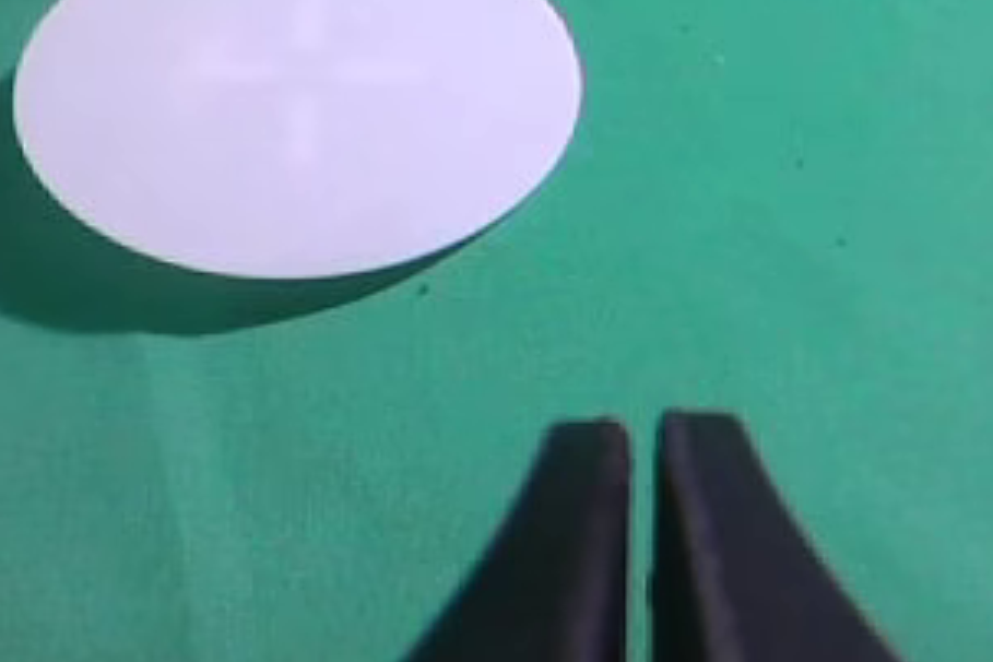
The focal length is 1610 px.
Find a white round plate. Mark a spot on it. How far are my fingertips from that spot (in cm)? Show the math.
Where the fingertips would meet: at (649, 540), depth ≈ 12.0 cm
White round plate: at (273, 96), depth ≈ 34.6 cm
Forward = object depth − fingertip depth = 34.6 − 12.0 = 22.6 cm
Right of the fingertips ≈ -7.6 cm
Down from the fingertips ≈ -3.6 cm
Straight-line distance = √(forward² + right² + down²) = √(22.6² + (-7.6)² + (-3.6)²) = 24.1 cm
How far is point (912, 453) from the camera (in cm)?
27.3
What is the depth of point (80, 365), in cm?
30.0
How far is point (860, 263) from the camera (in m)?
0.31
